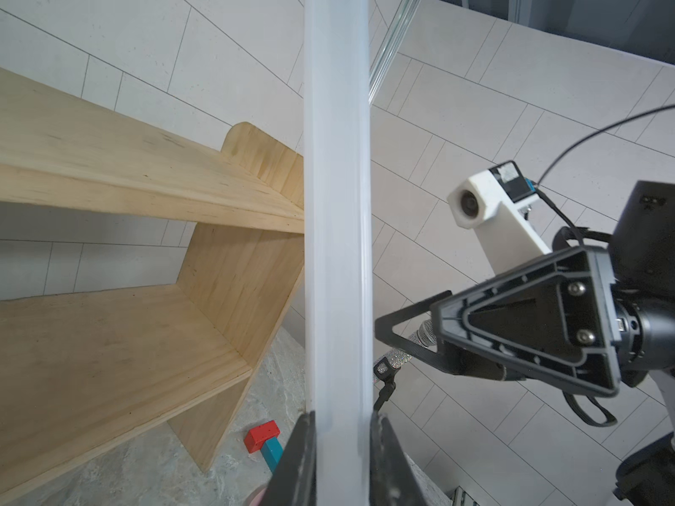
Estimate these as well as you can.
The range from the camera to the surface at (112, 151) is 19.9 cm.
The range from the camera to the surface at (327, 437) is 9.7 cm.
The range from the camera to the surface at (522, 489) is 62.9 cm.
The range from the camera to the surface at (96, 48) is 38.4 cm.
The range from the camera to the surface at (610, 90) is 57.9 cm.
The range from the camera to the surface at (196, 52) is 46.7 cm.
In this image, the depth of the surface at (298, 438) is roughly 7.8 cm.
